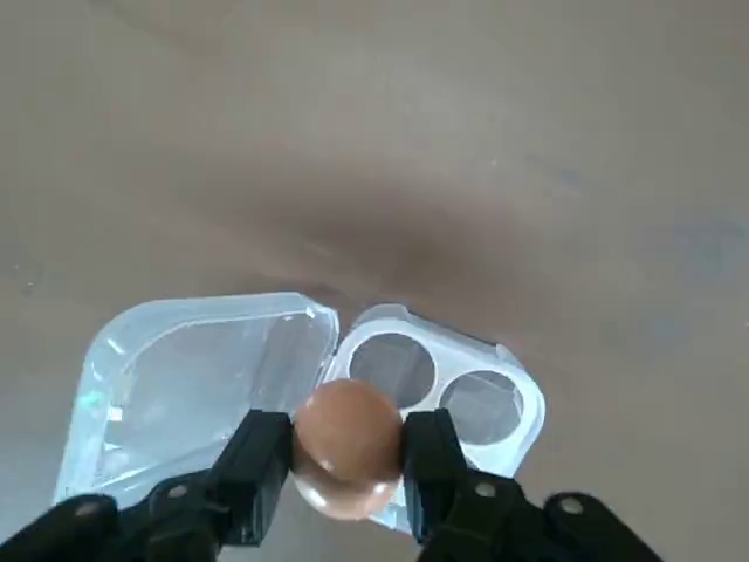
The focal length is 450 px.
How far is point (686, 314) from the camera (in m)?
0.231
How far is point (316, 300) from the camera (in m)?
0.240
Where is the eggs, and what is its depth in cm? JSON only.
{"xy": [346, 453], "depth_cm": 12.6}
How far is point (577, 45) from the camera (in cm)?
20.3
